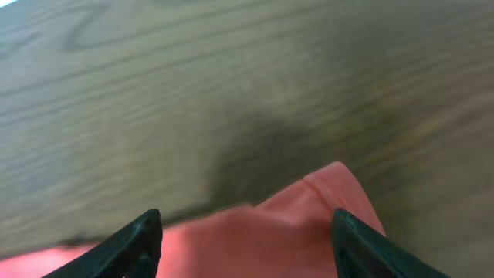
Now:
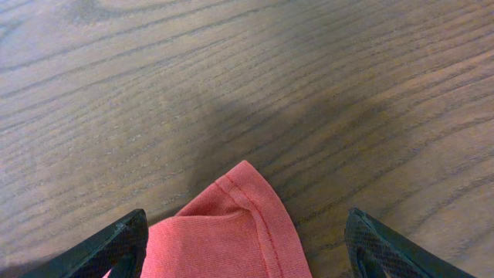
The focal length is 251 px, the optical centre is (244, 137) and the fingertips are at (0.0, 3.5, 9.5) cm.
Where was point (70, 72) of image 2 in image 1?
[145, 54]
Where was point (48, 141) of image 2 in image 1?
[123, 117]
